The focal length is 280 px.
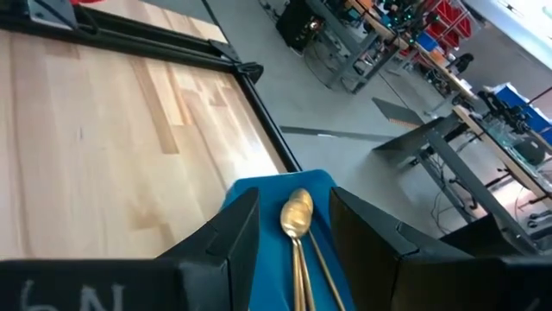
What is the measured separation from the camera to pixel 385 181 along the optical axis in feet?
8.39

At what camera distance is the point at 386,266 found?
6.7 cm

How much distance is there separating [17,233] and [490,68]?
562.4 cm

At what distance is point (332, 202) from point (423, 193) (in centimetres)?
319.5

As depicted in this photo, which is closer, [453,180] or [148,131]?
[148,131]

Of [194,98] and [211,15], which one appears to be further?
[211,15]

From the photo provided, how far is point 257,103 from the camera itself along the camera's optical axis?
0.55 meters

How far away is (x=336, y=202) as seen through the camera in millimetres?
101

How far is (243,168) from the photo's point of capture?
434 mm

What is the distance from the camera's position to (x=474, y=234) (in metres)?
2.00

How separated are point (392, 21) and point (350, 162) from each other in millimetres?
1704

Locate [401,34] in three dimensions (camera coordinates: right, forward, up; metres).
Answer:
(1.360, 2.961, 1.254)

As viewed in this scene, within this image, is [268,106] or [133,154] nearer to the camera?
[133,154]

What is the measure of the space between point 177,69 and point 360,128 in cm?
273.8

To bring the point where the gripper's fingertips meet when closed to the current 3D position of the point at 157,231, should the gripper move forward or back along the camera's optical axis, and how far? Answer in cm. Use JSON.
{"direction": "forward", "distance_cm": 19.1}

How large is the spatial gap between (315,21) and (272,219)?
3.16 metres

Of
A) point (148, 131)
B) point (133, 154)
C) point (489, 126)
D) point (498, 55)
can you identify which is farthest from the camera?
point (498, 55)

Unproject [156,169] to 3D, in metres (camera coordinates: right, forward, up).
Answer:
(-0.146, 0.346, -0.021)

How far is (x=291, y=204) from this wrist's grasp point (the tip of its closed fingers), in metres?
0.29

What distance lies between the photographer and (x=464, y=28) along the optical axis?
4.44 metres

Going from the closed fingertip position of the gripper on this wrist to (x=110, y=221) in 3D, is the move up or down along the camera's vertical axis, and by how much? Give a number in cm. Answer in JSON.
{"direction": "down", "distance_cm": 5.1}

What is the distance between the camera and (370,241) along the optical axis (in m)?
0.07

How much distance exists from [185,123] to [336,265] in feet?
1.02

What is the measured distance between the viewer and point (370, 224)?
7.6 cm

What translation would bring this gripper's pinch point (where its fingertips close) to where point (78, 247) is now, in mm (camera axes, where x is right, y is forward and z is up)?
(-188, 141, -67)

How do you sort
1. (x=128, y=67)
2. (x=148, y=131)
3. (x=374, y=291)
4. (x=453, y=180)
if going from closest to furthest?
(x=374, y=291), (x=148, y=131), (x=128, y=67), (x=453, y=180)

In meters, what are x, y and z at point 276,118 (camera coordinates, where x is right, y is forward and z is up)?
(0.018, 2.185, 0.264)
